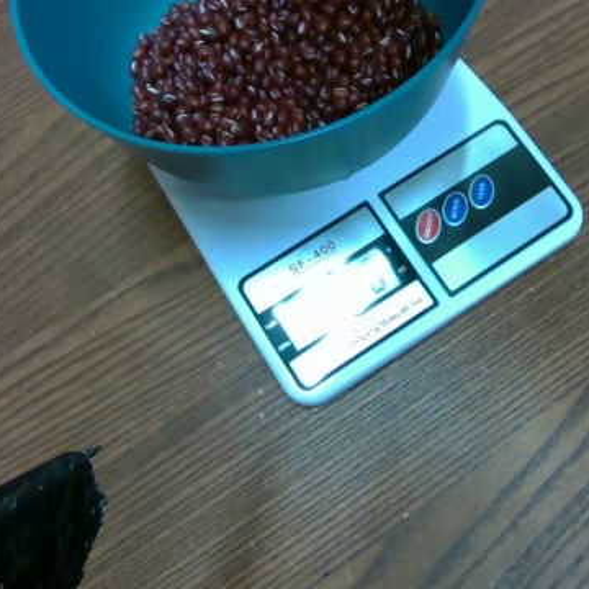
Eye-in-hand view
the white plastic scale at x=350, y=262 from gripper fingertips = 5.6 inches
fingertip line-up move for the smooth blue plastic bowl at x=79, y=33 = Left: 4.3 inches / up: 2.9 inches
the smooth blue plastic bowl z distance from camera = 8.2 inches
